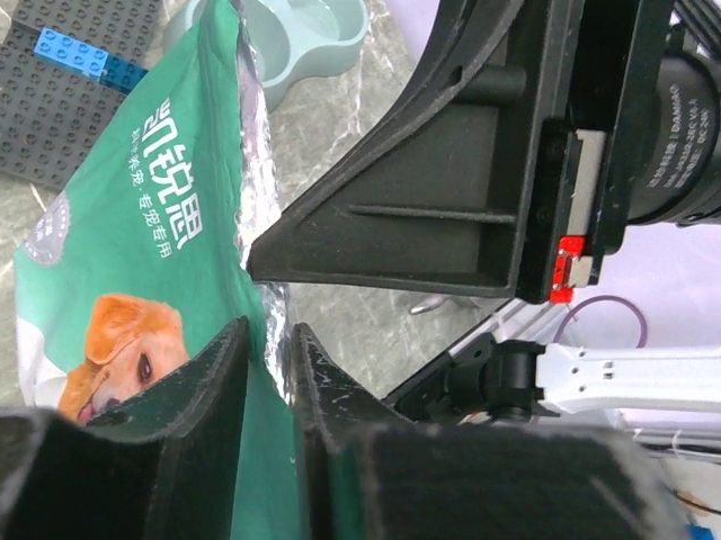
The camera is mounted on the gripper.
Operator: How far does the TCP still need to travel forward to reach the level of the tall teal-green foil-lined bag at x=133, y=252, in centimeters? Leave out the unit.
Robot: 5.7
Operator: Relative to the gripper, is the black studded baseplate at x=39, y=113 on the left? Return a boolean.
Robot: True
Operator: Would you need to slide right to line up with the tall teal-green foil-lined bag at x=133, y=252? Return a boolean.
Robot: False
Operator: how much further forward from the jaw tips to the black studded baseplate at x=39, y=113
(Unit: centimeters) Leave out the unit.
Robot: 33.2
